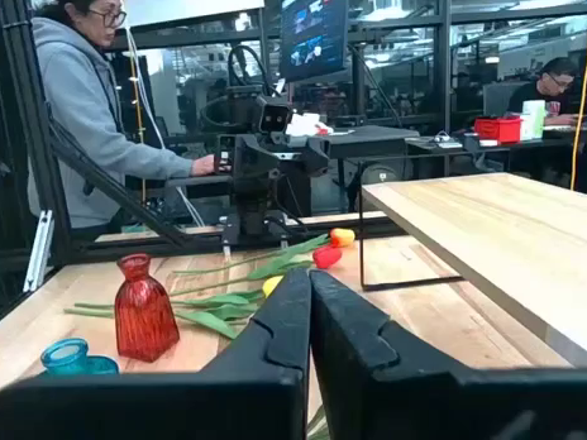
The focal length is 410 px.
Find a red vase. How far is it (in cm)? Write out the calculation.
Position in the image: (147, 333)
Edges: (142, 254), (149, 362)
Size in pixels = sqrt((149 - 142)^2 + (362 - 254)^2) = 108 px
Physical size ≈ 11.9 cm
Depth = focal length * physical size / size in pixels = 410 * 11.9 / 108 = 45.2 cm
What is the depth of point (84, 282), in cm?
68.1
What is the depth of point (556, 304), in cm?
20.4
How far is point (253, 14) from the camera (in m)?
3.606
